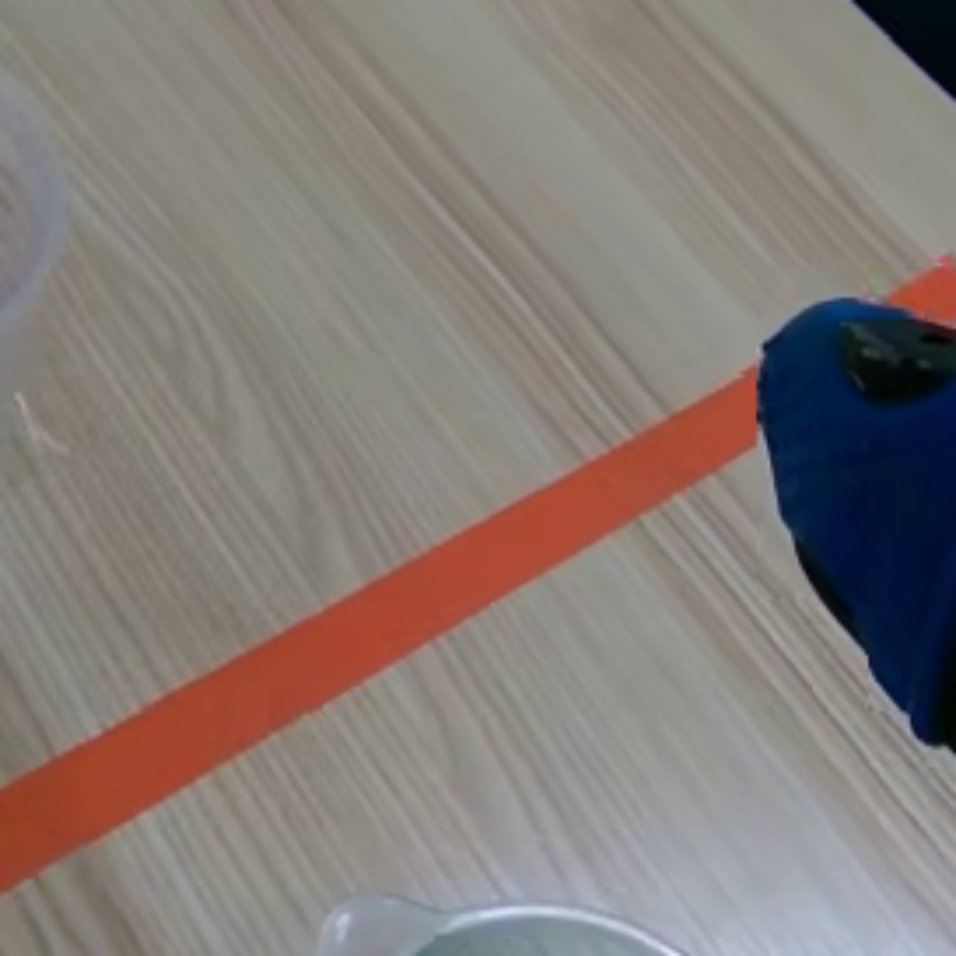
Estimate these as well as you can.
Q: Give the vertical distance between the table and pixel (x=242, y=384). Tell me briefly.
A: It's 0 millimetres up.
